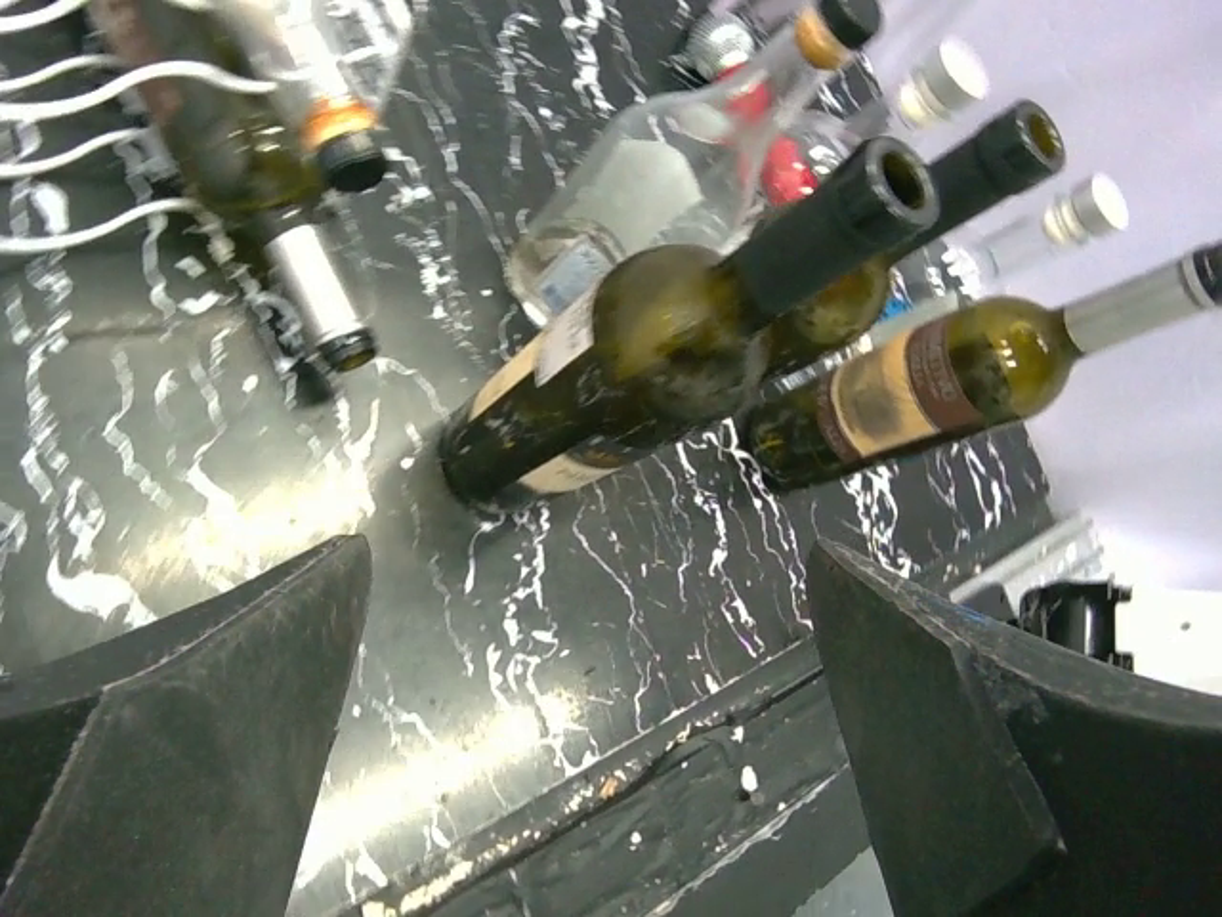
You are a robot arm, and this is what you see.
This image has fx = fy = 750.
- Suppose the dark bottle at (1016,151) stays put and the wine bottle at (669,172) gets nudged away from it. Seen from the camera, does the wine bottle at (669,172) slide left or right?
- left
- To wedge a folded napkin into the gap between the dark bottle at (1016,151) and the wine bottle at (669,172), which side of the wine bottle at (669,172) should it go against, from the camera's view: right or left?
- right
